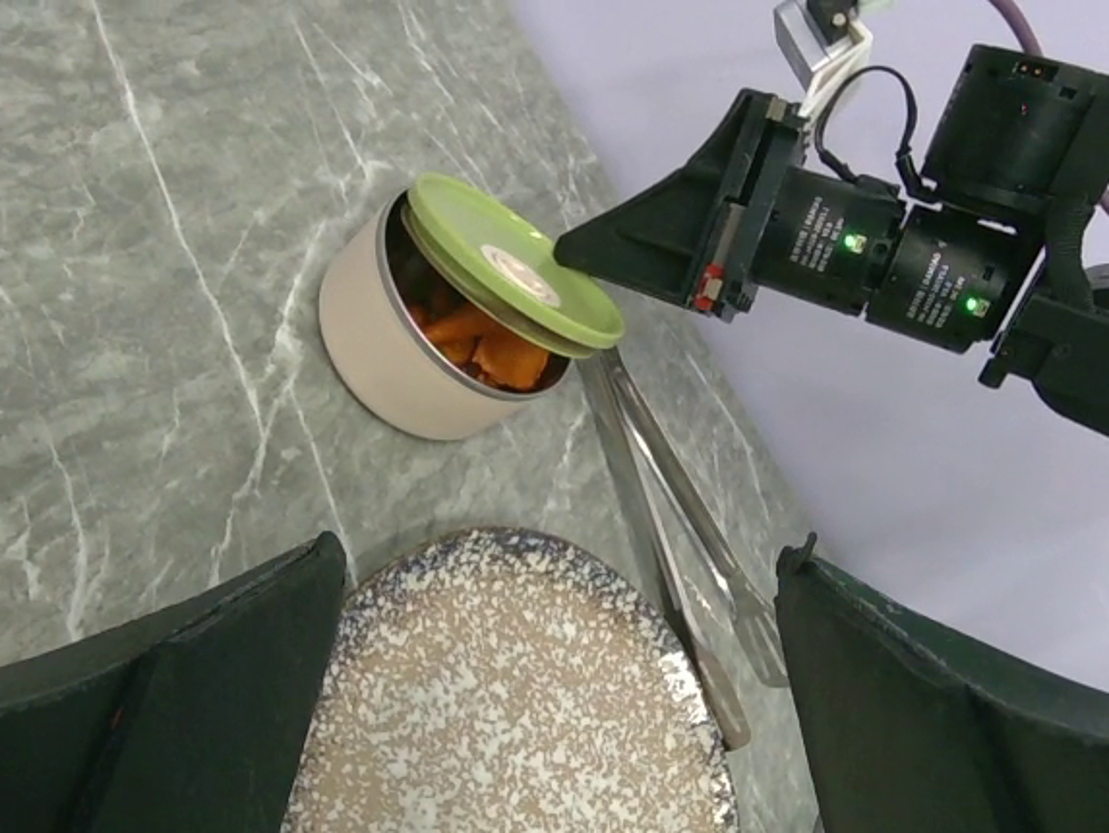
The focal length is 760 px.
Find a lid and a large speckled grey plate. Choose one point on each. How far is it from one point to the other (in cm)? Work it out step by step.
Lid: pixel (494, 256), depth ≈ 33.5 cm
Large speckled grey plate: pixel (515, 766), depth ≈ 34.4 cm
Gap across the image ≈ 22.9 cm
Depth gap = 34.4 - 33.5 = 0.9 cm
Distance = √(gap across the image² + depth gap²) = √(22.9² + 0.9²) = 22.9 cm
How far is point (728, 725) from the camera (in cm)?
43.3
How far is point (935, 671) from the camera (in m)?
0.085
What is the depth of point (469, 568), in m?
0.358
